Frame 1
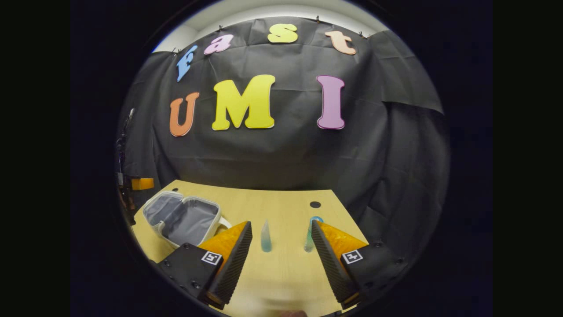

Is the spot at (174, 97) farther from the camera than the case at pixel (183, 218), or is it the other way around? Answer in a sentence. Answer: Between the spot at (174, 97) and the case at pixel (183, 218), the greater distance from the camera belongs to the spot at (174, 97).
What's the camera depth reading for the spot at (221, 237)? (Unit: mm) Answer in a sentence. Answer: From where the picture was taken, the spot at (221, 237) is about 105 mm away.
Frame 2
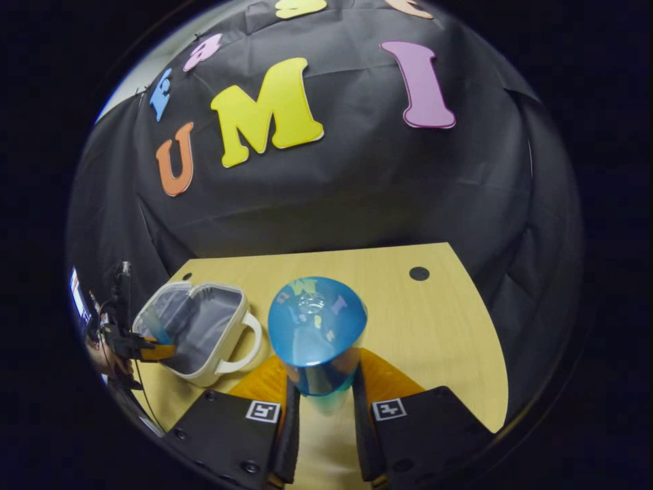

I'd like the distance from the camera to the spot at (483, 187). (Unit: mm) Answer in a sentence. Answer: The camera depth at the spot at (483, 187) is 558 mm.
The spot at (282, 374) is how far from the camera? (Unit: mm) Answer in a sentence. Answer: The distance between the lens and the spot at (282, 374) is 98 mm.
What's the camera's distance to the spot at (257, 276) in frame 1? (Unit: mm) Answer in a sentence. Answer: The spot at (257, 276) in frame 1 sits 302 mm from the camera.
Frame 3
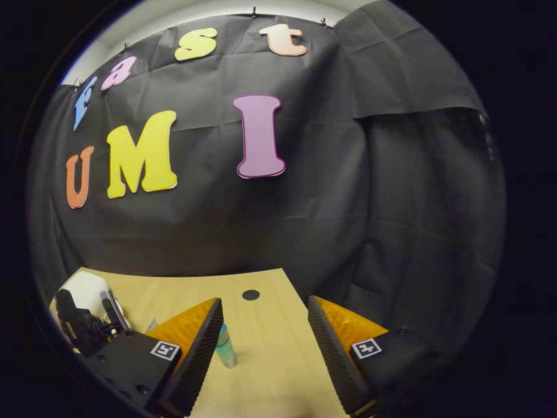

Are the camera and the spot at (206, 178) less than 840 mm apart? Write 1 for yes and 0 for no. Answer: 1
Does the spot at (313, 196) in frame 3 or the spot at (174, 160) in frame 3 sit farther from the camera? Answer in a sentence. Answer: For the spot at (313, 196) in frame 3 versus the spot at (174, 160) in frame 3, the deeper object is the spot at (313, 196) in frame 3.
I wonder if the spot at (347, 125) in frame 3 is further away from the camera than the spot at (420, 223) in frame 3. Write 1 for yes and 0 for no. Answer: 1
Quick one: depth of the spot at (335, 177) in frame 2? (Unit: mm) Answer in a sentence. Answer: The range from the camera to the spot at (335, 177) in frame 2 is 617 mm.
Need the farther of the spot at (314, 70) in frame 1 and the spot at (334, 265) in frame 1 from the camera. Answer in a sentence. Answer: Comparing the spot at (314, 70) in frame 1 with the spot at (334, 265) in frame 1, the object at greater depth is the spot at (314, 70) in frame 1.
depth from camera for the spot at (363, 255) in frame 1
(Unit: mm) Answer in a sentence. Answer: The distance from the camera to the spot at (363, 255) in frame 1 is 66 mm.
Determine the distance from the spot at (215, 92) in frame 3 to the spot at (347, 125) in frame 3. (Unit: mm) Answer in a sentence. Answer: The real-world distance between the spot at (215, 92) in frame 3 and the spot at (347, 125) in frame 3 is approximately 533 mm.
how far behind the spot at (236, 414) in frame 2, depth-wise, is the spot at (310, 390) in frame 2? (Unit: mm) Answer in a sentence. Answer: Relative to the camera, the spot at (310, 390) in frame 2 is deeper than the spot at (236, 414) in frame 2 by 25 mm.
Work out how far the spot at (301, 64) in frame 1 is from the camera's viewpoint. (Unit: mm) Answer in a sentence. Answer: The spot at (301, 64) in frame 1 is at a depth of 567 mm.
